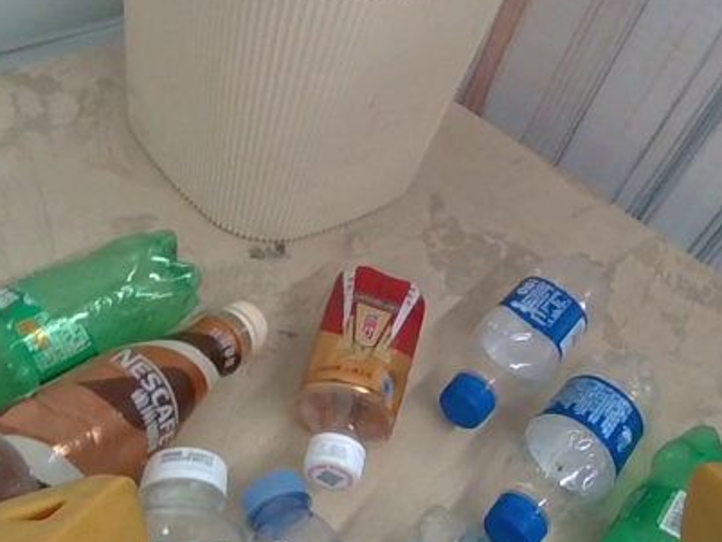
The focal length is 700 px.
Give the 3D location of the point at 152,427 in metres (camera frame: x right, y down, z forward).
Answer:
(-0.098, 0.073, 0.339)

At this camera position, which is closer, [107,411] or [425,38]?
[107,411]

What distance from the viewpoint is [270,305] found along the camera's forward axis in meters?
0.471

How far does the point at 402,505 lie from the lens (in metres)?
0.394

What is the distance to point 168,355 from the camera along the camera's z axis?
1.179ft

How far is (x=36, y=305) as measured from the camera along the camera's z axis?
35.3cm

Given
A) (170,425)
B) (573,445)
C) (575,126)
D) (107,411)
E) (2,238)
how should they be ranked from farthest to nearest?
1. (575,126)
2. (2,238)
3. (573,445)
4. (170,425)
5. (107,411)

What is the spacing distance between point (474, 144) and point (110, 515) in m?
0.622

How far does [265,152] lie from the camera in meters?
0.439

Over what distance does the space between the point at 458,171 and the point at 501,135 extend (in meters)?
0.097

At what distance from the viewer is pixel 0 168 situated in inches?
19.35

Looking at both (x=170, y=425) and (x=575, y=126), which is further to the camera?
(x=575, y=126)

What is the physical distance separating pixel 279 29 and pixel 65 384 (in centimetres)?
20.8

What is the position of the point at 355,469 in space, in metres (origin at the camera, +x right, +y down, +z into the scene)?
(-0.002, 0.100, 0.360)

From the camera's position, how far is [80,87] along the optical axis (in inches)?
22.62

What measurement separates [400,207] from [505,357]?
187 millimetres

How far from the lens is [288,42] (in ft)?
1.244

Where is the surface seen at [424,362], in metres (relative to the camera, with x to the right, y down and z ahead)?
(0.042, 0.061, 0.469)

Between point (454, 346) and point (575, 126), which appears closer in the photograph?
point (454, 346)

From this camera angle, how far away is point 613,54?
0.674 metres

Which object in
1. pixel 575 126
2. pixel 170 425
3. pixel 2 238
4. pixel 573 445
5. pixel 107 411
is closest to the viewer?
pixel 107 411

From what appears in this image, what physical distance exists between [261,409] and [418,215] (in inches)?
9.11

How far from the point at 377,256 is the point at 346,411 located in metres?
0.178
